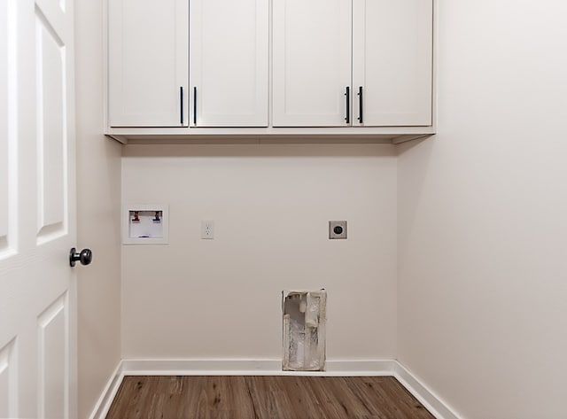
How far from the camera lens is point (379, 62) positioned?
2.29 metres

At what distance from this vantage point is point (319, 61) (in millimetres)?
2281

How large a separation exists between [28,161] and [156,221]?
1.56 meters

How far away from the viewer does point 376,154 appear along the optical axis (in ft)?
8.96

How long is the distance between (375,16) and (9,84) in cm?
174

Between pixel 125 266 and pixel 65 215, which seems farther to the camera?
pixel 125 266

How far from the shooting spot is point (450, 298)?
2137mm

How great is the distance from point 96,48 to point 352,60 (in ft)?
3.79

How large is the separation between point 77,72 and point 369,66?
4.24 ft

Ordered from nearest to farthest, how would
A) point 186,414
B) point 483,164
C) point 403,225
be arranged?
point 483,164 < point 186,414 < point 403,225

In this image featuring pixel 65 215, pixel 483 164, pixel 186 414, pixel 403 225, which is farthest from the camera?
pixel 403 225

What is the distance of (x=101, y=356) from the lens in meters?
2.21

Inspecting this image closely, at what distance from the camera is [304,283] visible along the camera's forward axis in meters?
2.72

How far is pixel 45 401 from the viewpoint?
4.10ft

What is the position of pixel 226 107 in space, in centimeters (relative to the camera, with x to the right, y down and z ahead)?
(-27, -48, 228)

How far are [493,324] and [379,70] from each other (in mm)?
1246

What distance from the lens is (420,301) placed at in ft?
8.04

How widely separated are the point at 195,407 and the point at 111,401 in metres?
0.42

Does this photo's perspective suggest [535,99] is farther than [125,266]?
No

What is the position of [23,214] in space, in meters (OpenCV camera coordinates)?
(-0.59, 0.01, 1.08)

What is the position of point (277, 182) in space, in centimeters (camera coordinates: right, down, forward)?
(-3, -15, 270)

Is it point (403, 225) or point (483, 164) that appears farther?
point (403, 225)

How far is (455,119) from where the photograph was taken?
208 centimetres
